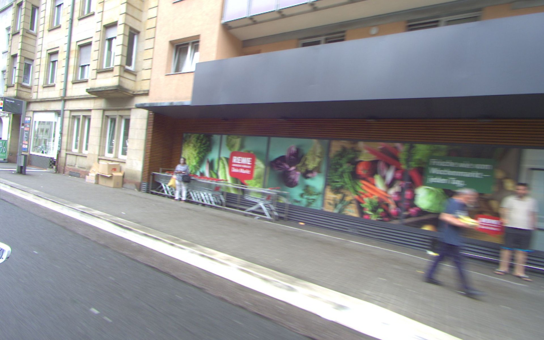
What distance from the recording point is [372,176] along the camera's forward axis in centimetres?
763

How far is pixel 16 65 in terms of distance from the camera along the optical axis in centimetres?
1781

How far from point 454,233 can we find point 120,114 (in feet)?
43.3

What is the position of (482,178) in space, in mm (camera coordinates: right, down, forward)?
(4784, 22, 6398)

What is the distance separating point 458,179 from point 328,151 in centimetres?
334

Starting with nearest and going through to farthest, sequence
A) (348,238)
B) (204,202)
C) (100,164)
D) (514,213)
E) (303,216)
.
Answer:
(514,213) → (348,238) → (303,216) → (204,202) → (100,164)

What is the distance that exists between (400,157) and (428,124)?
1010 mm

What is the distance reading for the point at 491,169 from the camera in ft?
20.7

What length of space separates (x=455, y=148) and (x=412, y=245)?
2.50 metres

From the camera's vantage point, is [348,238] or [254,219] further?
[254,219]

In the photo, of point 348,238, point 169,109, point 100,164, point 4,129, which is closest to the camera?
point 348,238

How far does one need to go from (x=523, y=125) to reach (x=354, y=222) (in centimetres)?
428

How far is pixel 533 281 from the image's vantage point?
5543mm

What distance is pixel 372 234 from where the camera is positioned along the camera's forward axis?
7615mm

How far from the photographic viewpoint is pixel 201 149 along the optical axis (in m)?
11.2

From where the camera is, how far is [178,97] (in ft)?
33.6

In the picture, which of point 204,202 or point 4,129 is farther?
point 4,129

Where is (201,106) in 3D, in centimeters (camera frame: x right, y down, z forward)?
(-220, -212, 862)

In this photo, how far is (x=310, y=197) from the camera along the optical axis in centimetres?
863

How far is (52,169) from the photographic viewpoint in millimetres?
16266

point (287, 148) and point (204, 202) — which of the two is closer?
point (287, 148)

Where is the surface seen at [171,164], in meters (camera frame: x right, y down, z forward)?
(-4.40, -0.54, 12.09)

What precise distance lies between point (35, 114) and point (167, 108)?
45.5ft
